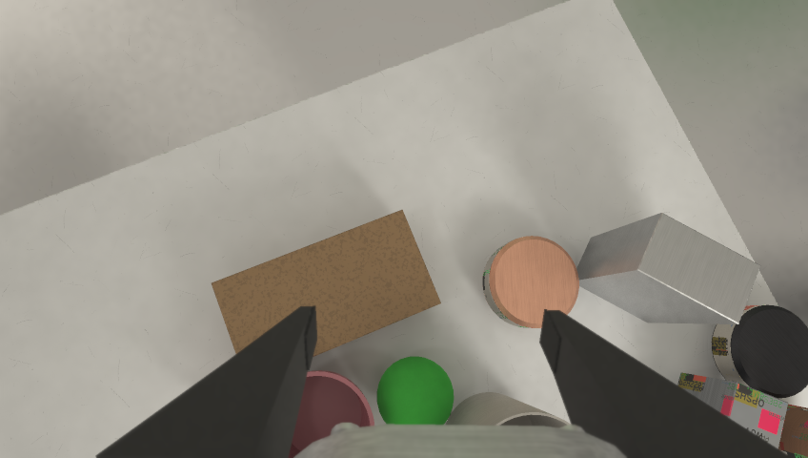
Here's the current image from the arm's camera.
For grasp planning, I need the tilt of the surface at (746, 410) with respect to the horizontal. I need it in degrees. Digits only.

0

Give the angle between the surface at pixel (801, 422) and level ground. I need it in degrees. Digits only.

90

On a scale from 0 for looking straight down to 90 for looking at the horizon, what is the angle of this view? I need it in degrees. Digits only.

11

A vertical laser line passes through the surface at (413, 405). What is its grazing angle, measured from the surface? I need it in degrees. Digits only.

80

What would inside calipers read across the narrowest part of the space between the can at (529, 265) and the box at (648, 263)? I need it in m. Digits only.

0.005

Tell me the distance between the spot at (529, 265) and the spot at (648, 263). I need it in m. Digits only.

0.109

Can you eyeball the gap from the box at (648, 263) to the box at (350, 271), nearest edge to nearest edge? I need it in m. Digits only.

0.140

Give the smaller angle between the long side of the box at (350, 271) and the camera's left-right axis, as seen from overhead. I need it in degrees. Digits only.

22

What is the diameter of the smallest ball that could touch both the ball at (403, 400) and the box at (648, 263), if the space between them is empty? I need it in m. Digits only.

0.155

